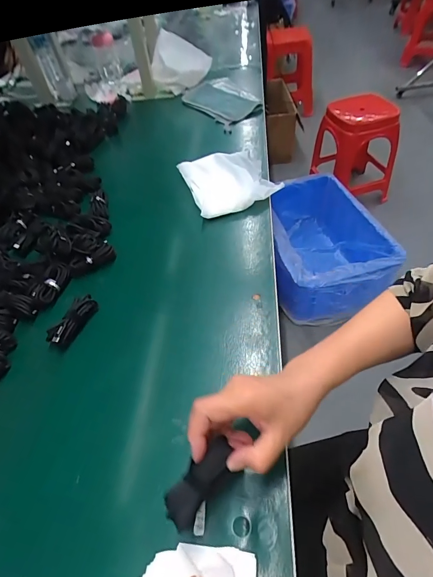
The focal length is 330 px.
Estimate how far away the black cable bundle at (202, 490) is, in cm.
27.8
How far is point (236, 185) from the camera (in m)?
0.618
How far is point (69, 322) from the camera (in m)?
0.451
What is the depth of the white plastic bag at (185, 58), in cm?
97.4
